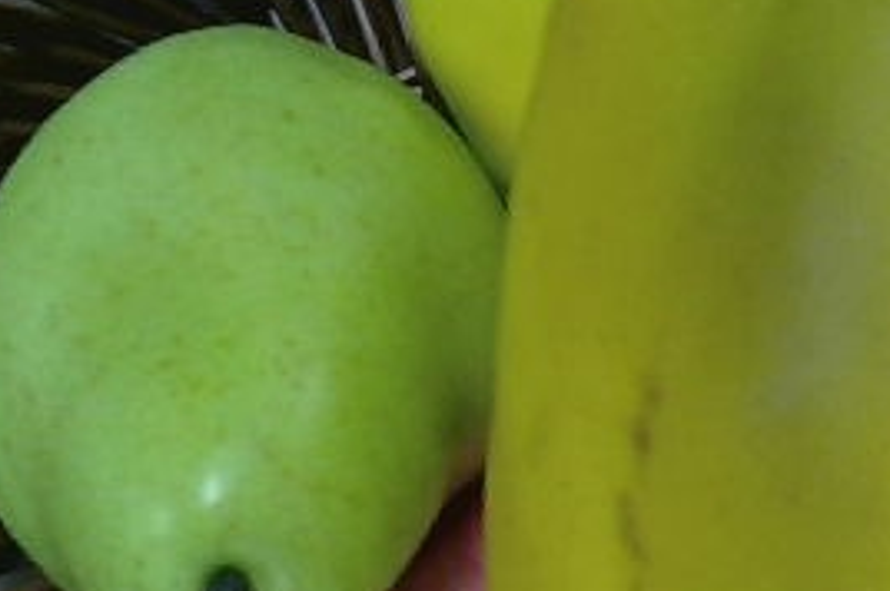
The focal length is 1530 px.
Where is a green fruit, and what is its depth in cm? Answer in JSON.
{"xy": [224, 307], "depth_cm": 15.6}
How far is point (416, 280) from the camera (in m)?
0.17
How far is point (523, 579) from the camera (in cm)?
14.0
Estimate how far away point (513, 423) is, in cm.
13.8
